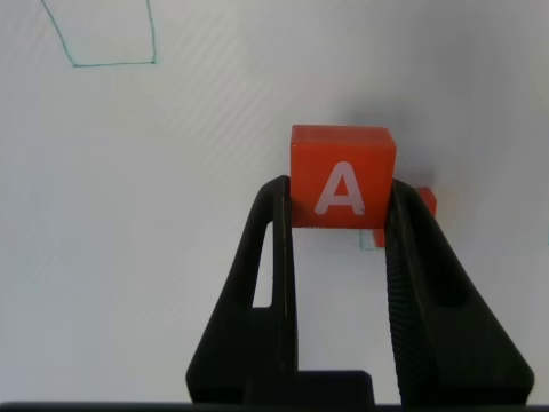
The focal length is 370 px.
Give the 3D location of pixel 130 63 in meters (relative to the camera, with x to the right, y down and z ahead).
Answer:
(-0.067, -0.067, 0.178)

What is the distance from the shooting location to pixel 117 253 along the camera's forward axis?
0.231 metres

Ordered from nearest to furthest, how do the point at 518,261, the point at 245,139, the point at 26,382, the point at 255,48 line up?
the point at 255,48, the point at 245,139, the point at 518,261, the point at 26,382

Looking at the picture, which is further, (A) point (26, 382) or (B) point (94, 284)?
(A) point (26, 382)

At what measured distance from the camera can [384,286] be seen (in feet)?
0.746

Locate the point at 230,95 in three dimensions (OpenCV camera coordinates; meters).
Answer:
(-0.021, -0.053, 0.180)

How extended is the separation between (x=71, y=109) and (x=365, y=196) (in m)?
0.156

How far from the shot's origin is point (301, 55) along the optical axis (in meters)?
0.168

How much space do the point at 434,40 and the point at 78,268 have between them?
0.237 m

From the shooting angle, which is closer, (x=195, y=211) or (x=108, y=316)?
(x=195, y=211)

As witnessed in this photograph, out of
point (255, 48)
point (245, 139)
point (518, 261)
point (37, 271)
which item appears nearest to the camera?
point (255, 48)

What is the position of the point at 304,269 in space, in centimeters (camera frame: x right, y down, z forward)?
(1.9, 3.9, 22.6)

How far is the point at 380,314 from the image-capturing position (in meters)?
0.238

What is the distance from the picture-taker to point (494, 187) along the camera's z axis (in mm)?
190

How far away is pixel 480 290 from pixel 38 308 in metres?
0.290

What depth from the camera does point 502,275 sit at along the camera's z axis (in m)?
0.216

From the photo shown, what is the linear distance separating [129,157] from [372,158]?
0.139 m

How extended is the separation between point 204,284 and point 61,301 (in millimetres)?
98

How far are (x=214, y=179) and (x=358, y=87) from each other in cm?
8.8

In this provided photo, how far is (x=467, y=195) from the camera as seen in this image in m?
0.193

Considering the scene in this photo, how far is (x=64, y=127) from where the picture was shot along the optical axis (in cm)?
19.6

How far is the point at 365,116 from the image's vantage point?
179 millimetres

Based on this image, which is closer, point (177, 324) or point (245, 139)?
point (245, 139)
